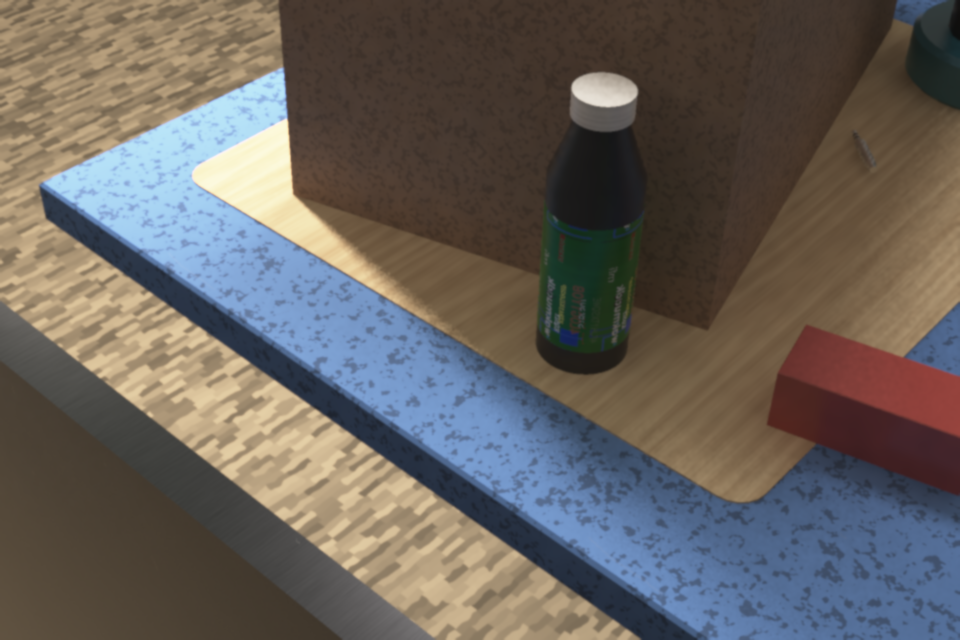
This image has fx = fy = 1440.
does the bottle at pixel (x=592, y=230) sit further than 16 inches away from the lens

yes

Say which is nearer to the lens: the surface at (x=557, y=333) or the surface at (x=238, y=33).

The surface at (x=557, y=333).

For the log: distance between the surface at (x=459, y=45) and the bottle at pixel (x=592, y=230)?

Around 5.1 inches.

Checking: how far is the surface at (x=531, y=605) from my camera right now?

67.3 inches or so.

